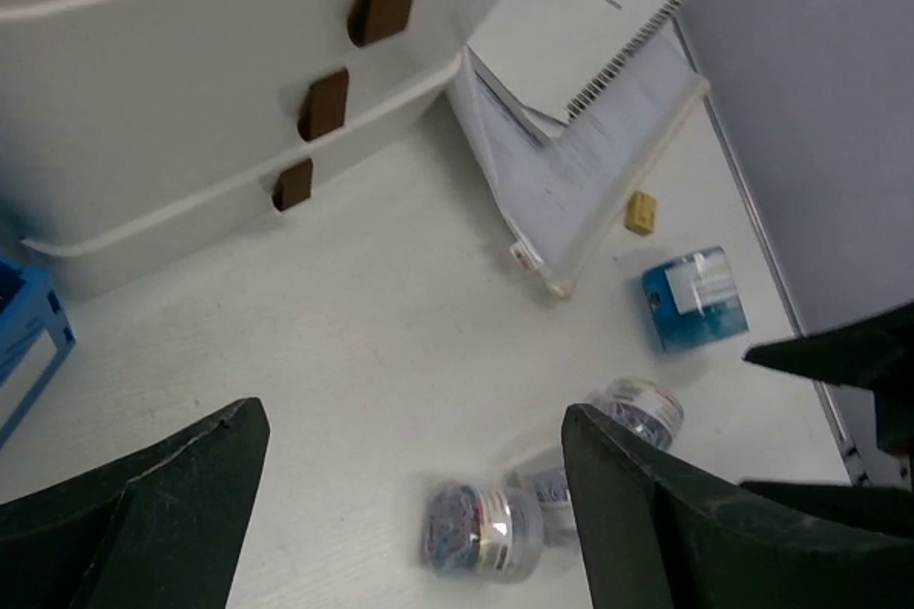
### How far must the end effector move forward until its tips are level with the small tan block located at column 640, row 215?
33.2 centimetres.

### how far from the small brown drawer handle located at column 381, row 8 are the gripper tips right now
15.0 centimetres.

### In this wrist-cam shot, is the small tan block located at column 640, row 215 right of the fingers? True or false?
True.

